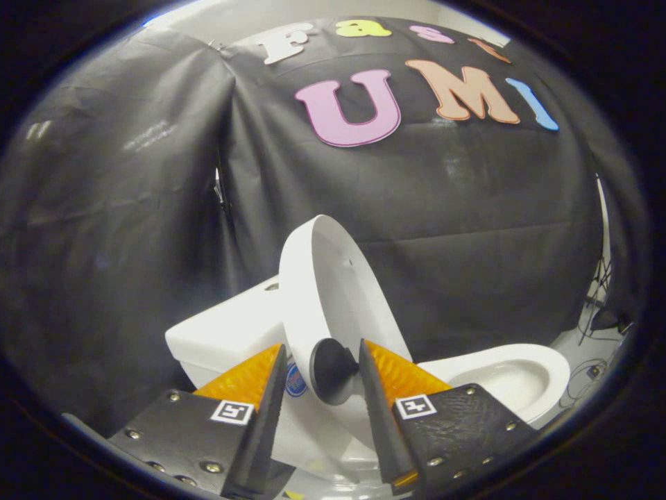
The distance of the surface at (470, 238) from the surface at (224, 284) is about 703 mm.
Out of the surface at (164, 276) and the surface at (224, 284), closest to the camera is the surface at (164, 276).
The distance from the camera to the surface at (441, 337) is 639 mm.
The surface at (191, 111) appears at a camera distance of 480 mm.
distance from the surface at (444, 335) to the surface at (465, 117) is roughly 795 mm
